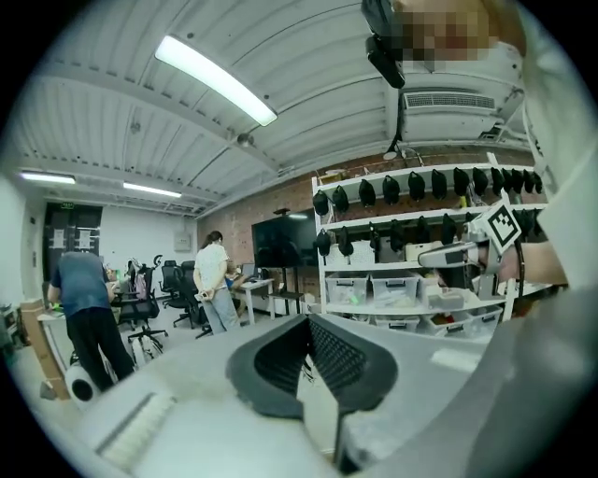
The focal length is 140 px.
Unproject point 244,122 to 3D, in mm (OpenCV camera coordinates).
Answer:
(-736, -1503, 1385)

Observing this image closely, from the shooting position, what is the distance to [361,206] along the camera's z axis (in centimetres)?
178.0

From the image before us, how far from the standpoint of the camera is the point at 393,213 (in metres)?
1.587

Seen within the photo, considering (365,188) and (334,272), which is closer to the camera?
(365,188)

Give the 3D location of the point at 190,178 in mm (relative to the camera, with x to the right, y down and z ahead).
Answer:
(-2276, -1279, 2262)

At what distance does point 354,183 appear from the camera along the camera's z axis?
124.5 centimetres

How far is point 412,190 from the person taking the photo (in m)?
0.980

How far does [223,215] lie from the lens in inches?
126.68

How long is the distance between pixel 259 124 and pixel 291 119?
0.418m

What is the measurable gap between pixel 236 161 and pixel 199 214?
255.5 centimetres

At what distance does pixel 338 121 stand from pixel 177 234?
15.491 feet

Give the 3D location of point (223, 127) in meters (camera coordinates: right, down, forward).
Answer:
(-1.019, -1.480, 1.379)

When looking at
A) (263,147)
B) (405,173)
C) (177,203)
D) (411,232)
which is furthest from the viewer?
(177,203)

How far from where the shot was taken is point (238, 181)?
9.248 feet

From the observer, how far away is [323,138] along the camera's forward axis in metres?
1.806

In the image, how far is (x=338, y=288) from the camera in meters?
1.346

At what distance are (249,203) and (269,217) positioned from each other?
2.235 feet

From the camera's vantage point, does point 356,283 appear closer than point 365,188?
No

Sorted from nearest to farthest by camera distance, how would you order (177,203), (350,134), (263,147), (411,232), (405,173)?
(405,173), (411,232), (350,134), (263,147), (177,203)

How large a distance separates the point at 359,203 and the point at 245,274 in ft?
6.972

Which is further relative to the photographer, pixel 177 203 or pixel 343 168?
pixel 177 203

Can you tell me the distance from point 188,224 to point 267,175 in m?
3.172

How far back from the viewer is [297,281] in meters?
1.922
